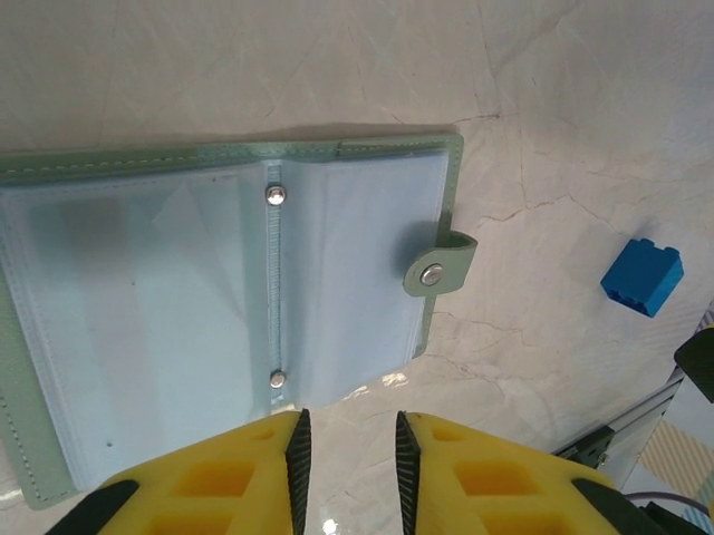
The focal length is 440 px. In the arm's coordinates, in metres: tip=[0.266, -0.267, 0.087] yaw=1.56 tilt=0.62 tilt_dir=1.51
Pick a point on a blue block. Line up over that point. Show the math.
Blue block: pixel (643, 278)
Going straight down, the gripper lands at: (239, 309)
Error right in the image ≈ 0.269 m
Error up in the image ≈ -0.066 m, after correcting for the viewing angle (in raw pixels, the point is above the landing spot)
Image right, in the arm's axes = (cos(yaw), sin(yaw)) = (cos(1.56), sin(1.56)) = (0.011, 1.000)
Image up, in the arm's axes = (-sin(yaw), cos(yaw)) = (-1.000, 0.011)
Move = error right * image right + error up * image up = 0.269 * (0.011, 1.000) + (-0.066) * (-1.000, 0.011) = (0.069, 0.268) m
Target = tip + move = (0.266, -0.267) + (0.069, 0.268) = (0.335, 0.001) m
Length of the move = sqrt(0.069^2 + 0.268^2) = 0.277 m
Lined up already (within 0.02 m)? 0.277 >= 0.02, so no
